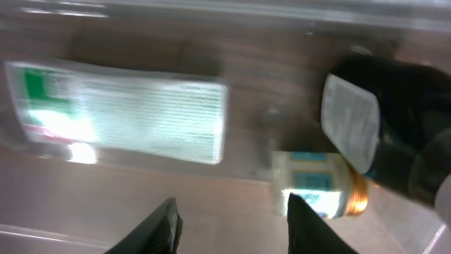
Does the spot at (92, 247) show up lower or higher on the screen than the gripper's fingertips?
lower
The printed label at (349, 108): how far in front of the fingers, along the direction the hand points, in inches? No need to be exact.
1
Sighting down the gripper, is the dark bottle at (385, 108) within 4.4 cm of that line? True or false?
false
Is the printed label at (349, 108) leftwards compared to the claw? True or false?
false
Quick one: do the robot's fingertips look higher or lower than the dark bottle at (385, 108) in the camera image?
lower
